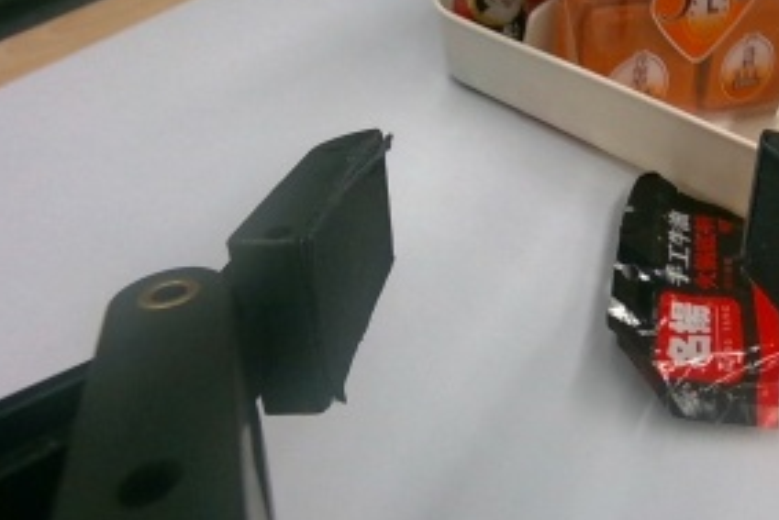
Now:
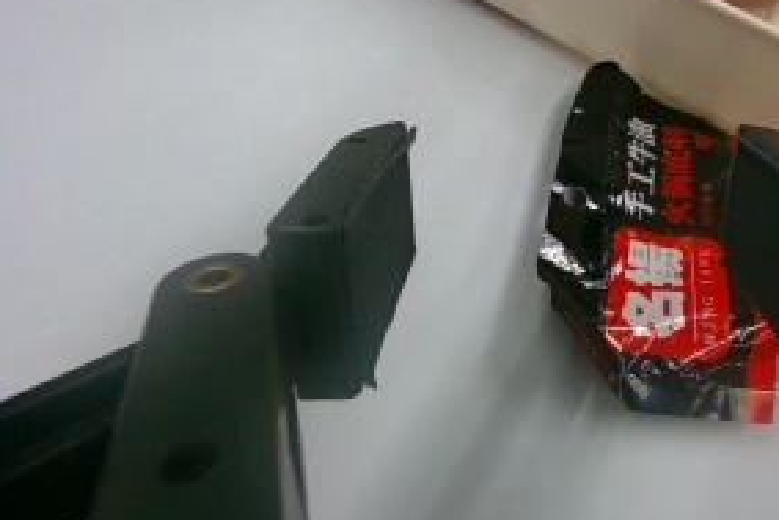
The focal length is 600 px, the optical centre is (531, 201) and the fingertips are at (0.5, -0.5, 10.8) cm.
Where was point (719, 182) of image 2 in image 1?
[737, 257]
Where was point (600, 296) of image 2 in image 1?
[652, 340]
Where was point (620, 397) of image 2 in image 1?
[668, 409]
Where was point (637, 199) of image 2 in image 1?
[676, 271]
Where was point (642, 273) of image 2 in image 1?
[681, 324]
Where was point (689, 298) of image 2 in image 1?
[714, 340]
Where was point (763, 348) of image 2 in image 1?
[771, 374]
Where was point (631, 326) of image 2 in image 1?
[674, 360]
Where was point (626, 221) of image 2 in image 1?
[668, 287]
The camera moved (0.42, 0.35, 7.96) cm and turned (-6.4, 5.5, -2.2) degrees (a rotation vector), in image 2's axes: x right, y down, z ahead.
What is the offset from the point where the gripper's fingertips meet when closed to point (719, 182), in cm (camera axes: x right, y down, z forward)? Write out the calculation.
Match in image 1: (737, 257)
Lens distortion: small
With the camera's turn undone = (737, 257) rotated by (6.4, -5.5, 2.2) degrees = (673, 196)
Parallax in x = 673 − 719 = -46 px
Pixels from centre = 673 − 531 = 142 px
Depth = (focal length × move right − pixels from centre × move ahead) ÷ parallax = (600 × 0.42 − 142 × 7.96) ÷ (-46) = (252 − 1130.32) ÷ (-46) = -878.32 ÷ (-46) = 19.1 cm
Right of the camera = (x − centre x) × depth ÷ focal length = (719 − 531) × 19.1 ÷ 600 = 6.0 cm
Down from the camera = (y − centre y) × depth ÷ focal length = (182 − 201) × 19.1 ÷ 600 = -0.6 cm
From the fingertips = (right, down, depth) − fingertips = (6.0, -0.6, 19.1) − (0.5, -0.5, 10.8) = (5.5, -0.1, 8.3) cm
Is that point where the fingertips would close? no
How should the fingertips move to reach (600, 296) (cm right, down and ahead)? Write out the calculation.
Match in image 1: (652, 340)
Lens distortion: small
With the camera's turn undone = (652, 340) rotated by (6.4, -5.5, 2.2) degrees = (587, 273)
Parallax in y = 273 − 296 = -23 px
Pixels from centre = 273 − 201 = 72 px
Depth = (focal length × move down − pixels from centre × move ahead) ÷ parallax = (600 × 0.35 − 72 × 7.96) ÷ (-23) = (210 − 573.12) ÷ (-23) = -363.12 ÷ (-23) = 15.8 cm
Right of the camera = (x − centre x) × depth ÷ focal length = (600 − 531) × 15.8 ÷ 600 = 1.8 cm
Down from the camera = (y − centre y) × depth ÷ focal length = (296 − 201) × 15.8 ÷ 600 = 2.5 cm
From the fingertips = (right, down, depth) − fingertips = (1.8, 2.5, 15.8) − (0.5, -0.5, 10.8) = (1.3, 3.0, 5.0) cm
Is that point where the fingertips would close? no
